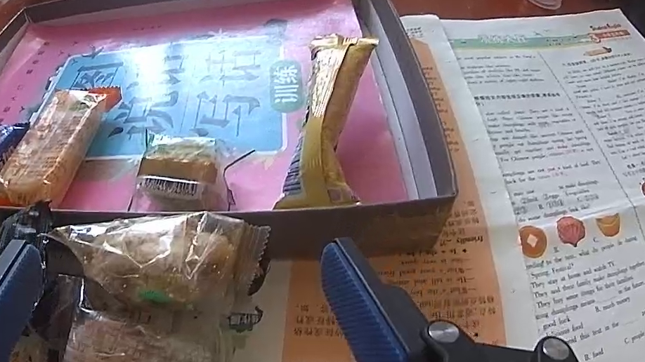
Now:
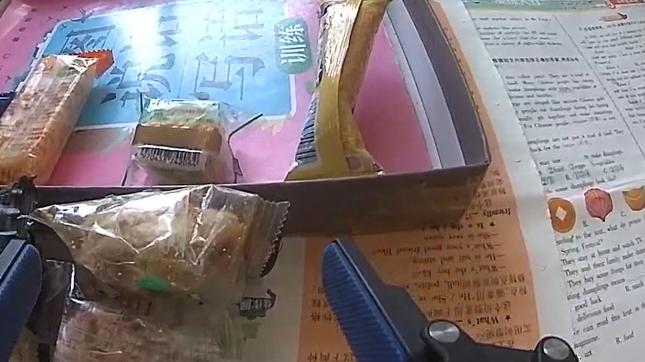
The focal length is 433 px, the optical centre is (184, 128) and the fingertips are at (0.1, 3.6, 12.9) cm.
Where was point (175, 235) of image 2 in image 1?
[173, 254]
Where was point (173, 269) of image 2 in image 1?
[171, 283]
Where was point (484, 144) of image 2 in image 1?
[453, 178]
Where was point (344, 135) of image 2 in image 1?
[326, 169]
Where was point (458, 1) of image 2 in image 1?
[445, 41]
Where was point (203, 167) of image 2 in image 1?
[200, 196]
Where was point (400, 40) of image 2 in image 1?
[387, 80]
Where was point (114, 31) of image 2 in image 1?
[122, 68]
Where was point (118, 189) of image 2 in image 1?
[124, 213]
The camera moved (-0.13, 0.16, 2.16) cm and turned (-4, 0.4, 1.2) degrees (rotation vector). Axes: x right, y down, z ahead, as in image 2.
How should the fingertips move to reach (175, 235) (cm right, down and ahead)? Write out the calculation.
In image 1: (173, 254)
Lens distortion: too large to triangulate
Depth by eye ≈ 11.9 cm
Right of the camera = (x - centre x) · depth / focal length = (175 - 184) · 11.9 / 433 = -0.2 cm
Down from the camera = (y - centre y) · depth / focal length = (235 - 128) · 11.9 / 433 = 2.9 cm
From the fingertips = (right, down, depth) - fingertips = (-0.2, 2.9, 11.9) - (0.1, 3.6, 12.9) = (-0.3, -0.7, -1.0) cm
Between the fingers? yes
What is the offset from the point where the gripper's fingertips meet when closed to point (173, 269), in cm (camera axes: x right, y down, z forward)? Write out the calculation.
In image 1: (171, 283)
Lens distortion: too large to triangulate
Depth by eye ≈ 11.6 cm
Right of the camera = (x - centre x) · depth / focal length = (173 - 184) · 11.6 / 433 = -0.3 cm
Down from the camera = (y - centre y) · depth / focal length = (269 - 128) · 11.6 / 433 = 3.8 cm
From the fingertips = (right, down, depth) - fingertips = (-0.3, 3.8, 11.6) - (0.1, 3.6, 12.9) = (-0.4, 0.2, -1.3) cm
Between the fingers? yes
